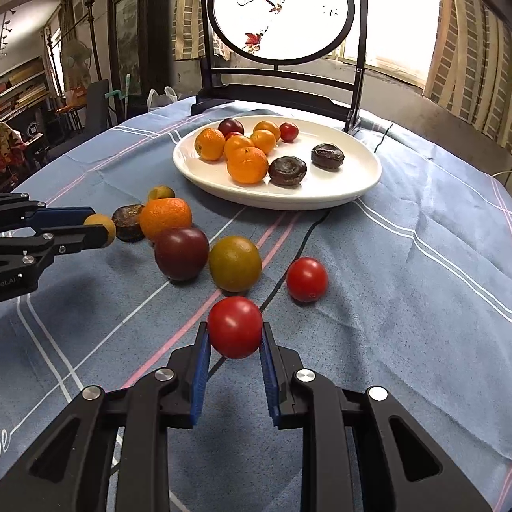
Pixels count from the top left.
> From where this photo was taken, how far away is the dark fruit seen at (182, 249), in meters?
0.163 meters.
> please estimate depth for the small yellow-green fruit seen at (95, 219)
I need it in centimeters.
15.9 centimeters.
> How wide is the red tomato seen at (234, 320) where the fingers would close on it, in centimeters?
2.5 centimeters.
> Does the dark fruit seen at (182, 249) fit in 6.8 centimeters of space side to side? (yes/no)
Yes.
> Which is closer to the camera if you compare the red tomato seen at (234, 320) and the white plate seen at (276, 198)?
The red tomato.
